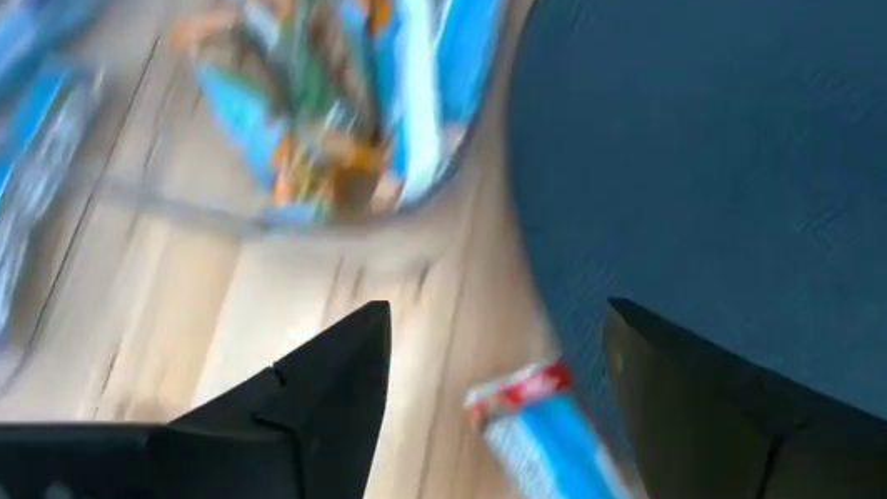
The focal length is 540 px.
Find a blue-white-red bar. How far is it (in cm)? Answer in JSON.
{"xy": [556, 444], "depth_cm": 19.9}
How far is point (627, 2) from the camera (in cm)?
25.1
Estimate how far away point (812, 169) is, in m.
0.227
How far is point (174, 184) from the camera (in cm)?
24.2
